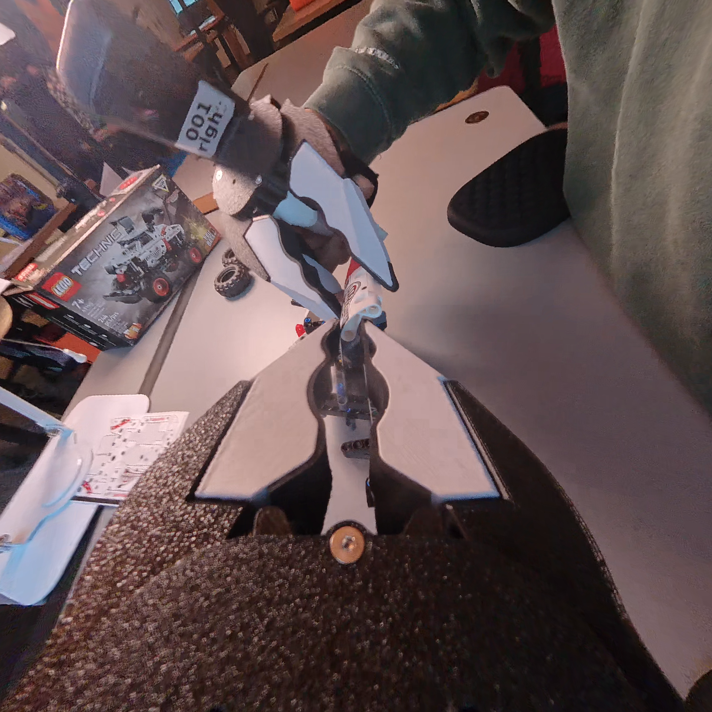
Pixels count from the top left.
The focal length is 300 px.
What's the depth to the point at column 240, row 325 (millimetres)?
419 mm.
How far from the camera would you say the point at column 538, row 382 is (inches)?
9.4 in.
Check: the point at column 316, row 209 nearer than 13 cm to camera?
No.
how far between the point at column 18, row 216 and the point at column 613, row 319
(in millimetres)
2347 mm.
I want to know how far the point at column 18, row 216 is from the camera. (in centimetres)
148.1 cm.
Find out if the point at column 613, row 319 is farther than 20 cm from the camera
Yes.
